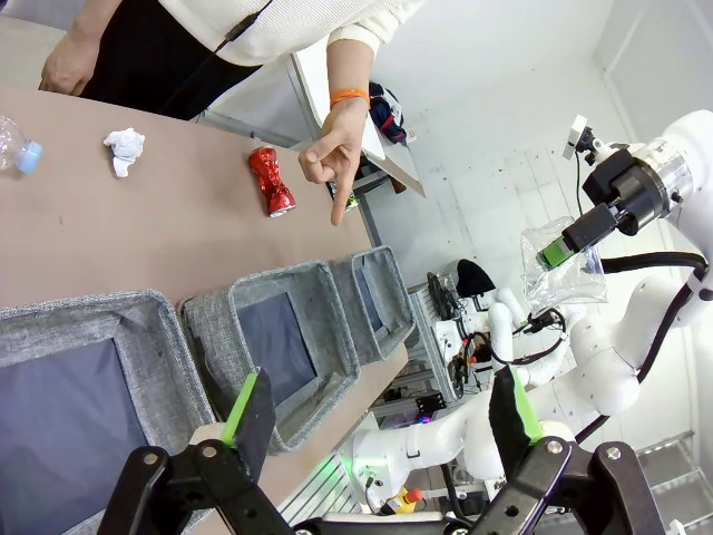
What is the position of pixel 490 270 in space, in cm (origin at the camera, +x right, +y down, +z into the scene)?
(114.7, -2.4, 341.1)

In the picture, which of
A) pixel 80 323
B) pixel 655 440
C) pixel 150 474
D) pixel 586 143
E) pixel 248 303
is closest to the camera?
pixel 150 474

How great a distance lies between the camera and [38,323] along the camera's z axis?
278mm

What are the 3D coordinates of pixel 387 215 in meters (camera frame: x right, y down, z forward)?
(0.256, -0.524, 3.671)

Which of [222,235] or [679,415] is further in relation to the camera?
[679,415]

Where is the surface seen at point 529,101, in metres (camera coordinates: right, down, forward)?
(1.467, -1.471, 3.063)

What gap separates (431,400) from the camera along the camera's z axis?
6.886ft

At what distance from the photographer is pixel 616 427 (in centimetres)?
319.9

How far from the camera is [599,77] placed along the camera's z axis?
277.8 cm

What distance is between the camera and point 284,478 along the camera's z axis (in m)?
0.54

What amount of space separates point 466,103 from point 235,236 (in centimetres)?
320.5

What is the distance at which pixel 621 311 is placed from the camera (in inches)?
120.02

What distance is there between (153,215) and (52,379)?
0.836 ft

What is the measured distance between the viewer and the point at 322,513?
78.6 cm

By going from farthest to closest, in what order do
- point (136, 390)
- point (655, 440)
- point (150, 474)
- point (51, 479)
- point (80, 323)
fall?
1. point (655, 440)
2. point (136, 390)
3. point (80, 323)
4. point (51, 479)
5. point (150, 474)

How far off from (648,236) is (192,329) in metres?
3.60

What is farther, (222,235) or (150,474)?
(222,235)

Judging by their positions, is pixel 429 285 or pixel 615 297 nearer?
pixel 429 285

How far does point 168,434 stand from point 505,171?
337.7 centimetres

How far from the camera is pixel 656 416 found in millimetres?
3022

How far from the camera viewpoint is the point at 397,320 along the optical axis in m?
1.04

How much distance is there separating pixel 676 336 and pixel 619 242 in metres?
1.07

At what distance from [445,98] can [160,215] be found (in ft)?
10.38
